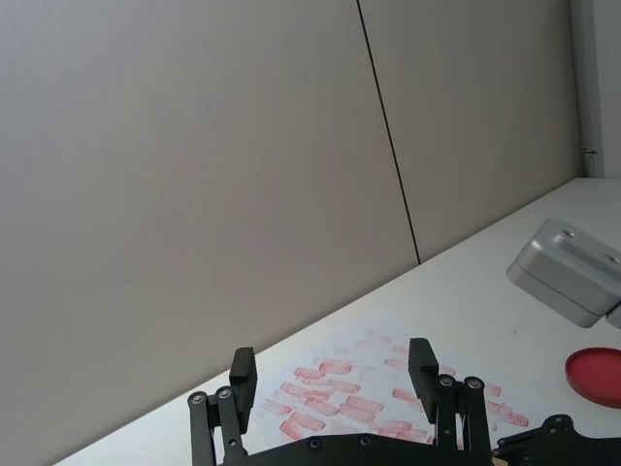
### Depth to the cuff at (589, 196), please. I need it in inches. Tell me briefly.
I can't find the cuff in this picture.

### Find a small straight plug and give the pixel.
No small straight plug in view, so I can't say.

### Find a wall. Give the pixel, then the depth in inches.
(195, 175), 16.9 inches

